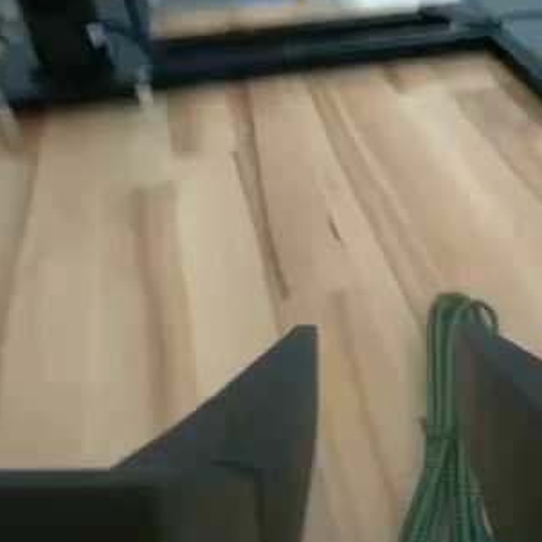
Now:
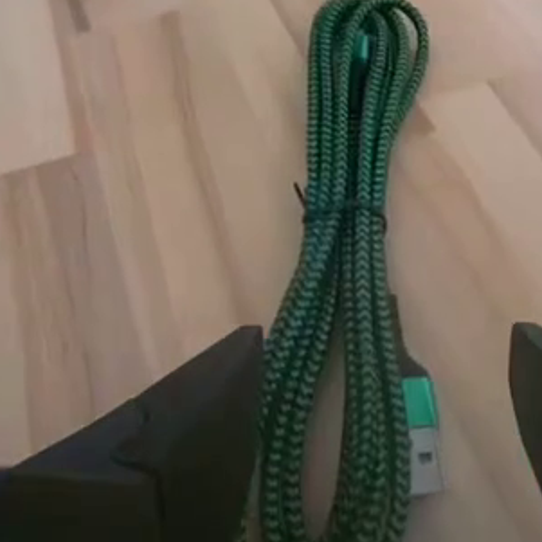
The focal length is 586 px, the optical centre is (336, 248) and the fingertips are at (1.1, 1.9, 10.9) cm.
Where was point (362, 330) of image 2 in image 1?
[461, 512]
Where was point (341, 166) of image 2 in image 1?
[449, 410]
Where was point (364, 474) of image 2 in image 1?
out of view
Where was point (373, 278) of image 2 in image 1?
[467, 481]
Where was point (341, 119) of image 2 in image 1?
[448, 380]
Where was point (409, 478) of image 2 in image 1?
out of view
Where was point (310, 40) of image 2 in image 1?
[428, 322]
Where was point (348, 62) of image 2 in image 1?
[452, 340]
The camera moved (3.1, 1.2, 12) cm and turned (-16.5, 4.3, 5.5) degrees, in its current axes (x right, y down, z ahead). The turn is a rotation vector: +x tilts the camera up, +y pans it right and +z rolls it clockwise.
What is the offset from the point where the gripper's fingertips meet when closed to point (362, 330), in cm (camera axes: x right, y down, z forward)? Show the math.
Match in image 1: (461, 512)
Lens distortion: small
Corrected for the turn = (461, 512) rotated by (16.5, -4.3, -5.5) degrees = (422, 316)
Parallax in x = 422 − 362 = 60 px
Pixels from centre = 422 − 336 = 86 px
Depth = (focal length × move right − pixels from centre × move ahead) / parallax = (586 × 3.1 − 86 × 12) / 60 = (1816.6 − 1032) / 60 = 784.6 / 60 = 13.1 cm
Right of the camera = (x − centre x) × depth / focal length = (362 − 336) × 13.1 / 586 = 0.6 cm
Down from the camera = (y − centre y) × depth / focal length = (330 − 248) × 13.1 / 586 = 1.8 cm
From the fingertips = (right, down, depth) − fingertips = (0.6, 1.8, 13.1) − (1.1, 1.9, 10.9) = (-0.5, -0.1, 2.2) cm
Would closing now pinch that exact spot? no
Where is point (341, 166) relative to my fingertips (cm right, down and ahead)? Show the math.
Match in image 1: (449, 410)
Lens distortion: small
Corrected for the turn = (449, 410) rotated by (16.5, -4.3, -5.5) degrees = (407, 228)
Parallax in x = 407 − 341 = 66 px
Pixels from centre = 407 − 336 = 71 px
Depth = (focal length × move right − pixels from centre × move ahead) / parallax = (586 × 3.1 − 71 × 12) / 66 = (1816.6 − 852) / 66 = 964.6 / 66 = 14.6 cm
Right of the camera = (x − centre x) × depth / focal length = (341 − 336) × 14.6 / 586 = 0.1 cm
Down from the camera = (y − centre y) × depth / focal length = (166 − 248) × 14.6 / 586 = -2.0 cm
From the fingertips = (right, down, depth) − fingertips = (0.1, -2.0, 14.6) − (1.1, 1.9, 10.9) = (-1.0, -3.9, 3.7) cm
Would closing now pinch that exact spot? no
